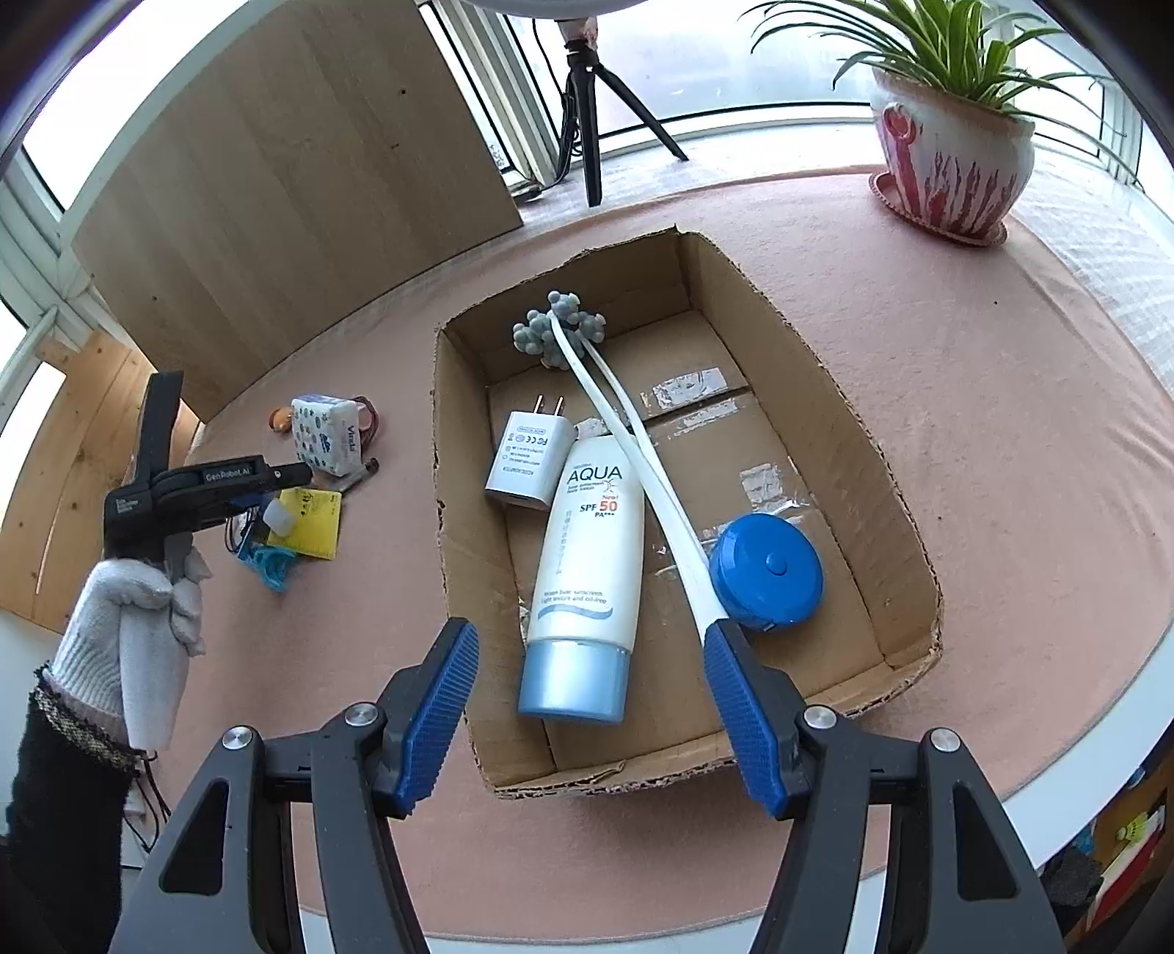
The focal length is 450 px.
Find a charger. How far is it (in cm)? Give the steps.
Pixel: (536, 442)
Edges: (514, 504), (547, 414)
Apparent size = sqrt((547 - 514)^2 + (504 - 414)^2) = 96 px
True size ≈ 5.0 cm
Depth = focal length * true size / apparent size = 450 * 5.0 / 96 = 23.4 cm
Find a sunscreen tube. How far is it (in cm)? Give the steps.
Pixel: (585, 607)
Edges: (538, 571), (640, 584)
Apparent size = sqrt((640 - 538)^2 + (584 - 571)^2) = 103 px
True size ≈ 4.4 cm
Depth = focal length * true size / apparent size = 450 * 4.4 / 103 = 19.2 cm
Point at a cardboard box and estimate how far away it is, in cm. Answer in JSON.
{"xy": [748, 422], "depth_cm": 23.1}
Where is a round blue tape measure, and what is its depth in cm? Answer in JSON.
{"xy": [764, 568], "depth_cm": 17.0}
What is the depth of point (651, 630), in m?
0.197
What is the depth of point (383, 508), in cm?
28.9
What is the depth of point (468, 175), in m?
0.363
